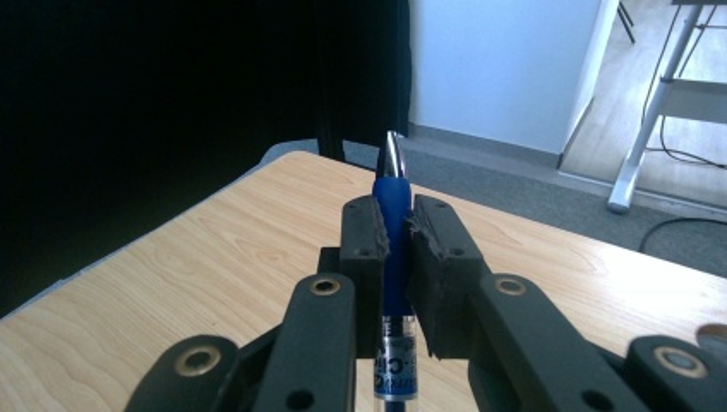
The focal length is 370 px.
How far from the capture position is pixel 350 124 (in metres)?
1.563

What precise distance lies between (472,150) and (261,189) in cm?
152.8

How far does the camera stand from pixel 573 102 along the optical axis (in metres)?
1.573

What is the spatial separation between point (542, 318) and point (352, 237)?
0.041m

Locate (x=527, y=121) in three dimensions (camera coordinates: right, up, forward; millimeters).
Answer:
(750, 386, 1696)

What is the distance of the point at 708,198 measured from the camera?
141.5 cm

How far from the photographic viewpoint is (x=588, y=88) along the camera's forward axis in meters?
1.884

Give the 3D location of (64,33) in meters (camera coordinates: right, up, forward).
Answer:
(-0.577, 0.332, 0.715)

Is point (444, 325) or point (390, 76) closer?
point (444, 325)

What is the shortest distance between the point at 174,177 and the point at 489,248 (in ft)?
2.874

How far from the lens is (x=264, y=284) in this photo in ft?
1.219

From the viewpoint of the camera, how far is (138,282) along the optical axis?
0.386 meters

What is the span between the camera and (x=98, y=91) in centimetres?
78.6

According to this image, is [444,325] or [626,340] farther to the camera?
[626,340]

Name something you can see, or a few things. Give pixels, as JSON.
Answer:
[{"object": "blue pen", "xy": [393, 249]}]

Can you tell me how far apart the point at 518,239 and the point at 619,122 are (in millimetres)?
2055

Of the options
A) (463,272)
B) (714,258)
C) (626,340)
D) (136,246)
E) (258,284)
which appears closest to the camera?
(463,272)

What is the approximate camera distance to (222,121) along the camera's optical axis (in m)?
1.078
